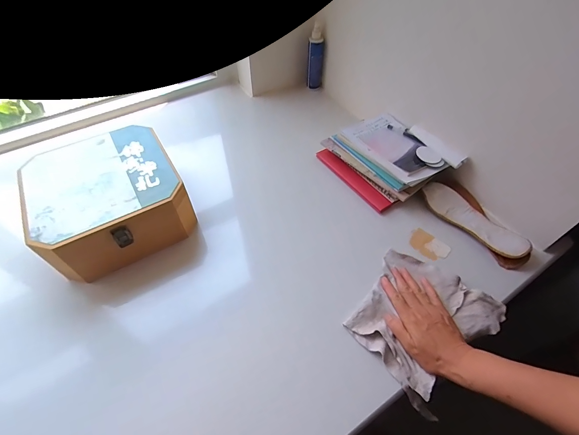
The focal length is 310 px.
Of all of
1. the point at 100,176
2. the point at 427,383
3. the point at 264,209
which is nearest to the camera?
the point at 427,383

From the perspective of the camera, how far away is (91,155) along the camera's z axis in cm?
57.9

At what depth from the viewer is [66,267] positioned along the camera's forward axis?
1.635ft

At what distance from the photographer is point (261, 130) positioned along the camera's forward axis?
3.389 feet

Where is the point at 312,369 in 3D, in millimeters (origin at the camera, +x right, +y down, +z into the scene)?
(95, 620, 1270)

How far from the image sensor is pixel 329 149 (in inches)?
27.66

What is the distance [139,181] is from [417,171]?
0.527m

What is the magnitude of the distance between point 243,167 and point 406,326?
809mm

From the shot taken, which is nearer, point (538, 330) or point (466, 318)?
point (466, 318)

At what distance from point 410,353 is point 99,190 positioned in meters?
0.558

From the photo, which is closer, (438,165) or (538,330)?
(438,165)

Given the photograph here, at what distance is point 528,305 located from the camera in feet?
3.929

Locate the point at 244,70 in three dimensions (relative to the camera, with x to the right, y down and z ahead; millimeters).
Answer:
(-129, -419, 889)

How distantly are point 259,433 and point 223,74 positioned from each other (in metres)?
1.284

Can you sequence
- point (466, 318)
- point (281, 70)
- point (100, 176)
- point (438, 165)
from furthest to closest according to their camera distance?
1. point (281, 70)
2. point (438, 165)
3. point (100, 176)
4. point (466, 318)

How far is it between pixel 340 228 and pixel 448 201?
49.8cm

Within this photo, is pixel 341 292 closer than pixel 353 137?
No

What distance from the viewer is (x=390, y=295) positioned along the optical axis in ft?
1.665

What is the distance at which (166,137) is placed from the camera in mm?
963

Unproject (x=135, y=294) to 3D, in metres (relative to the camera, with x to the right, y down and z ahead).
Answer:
(-0.290, 0.145, 0.585)

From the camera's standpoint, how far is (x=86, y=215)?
49.2cm

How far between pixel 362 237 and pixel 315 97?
480mm

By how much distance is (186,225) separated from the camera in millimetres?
576
